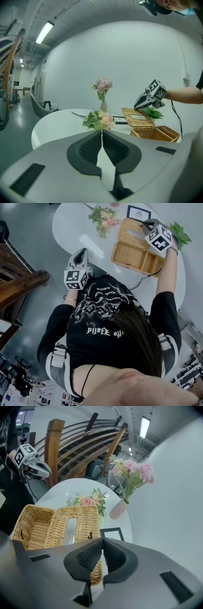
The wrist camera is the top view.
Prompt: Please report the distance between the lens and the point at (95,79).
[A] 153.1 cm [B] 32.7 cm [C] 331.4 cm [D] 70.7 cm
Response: [D]

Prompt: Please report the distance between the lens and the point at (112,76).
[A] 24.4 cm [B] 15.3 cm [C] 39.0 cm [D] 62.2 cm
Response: [D]

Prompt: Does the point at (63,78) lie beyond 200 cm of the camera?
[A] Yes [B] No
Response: [B]

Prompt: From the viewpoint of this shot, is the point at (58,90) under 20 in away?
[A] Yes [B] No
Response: [B]

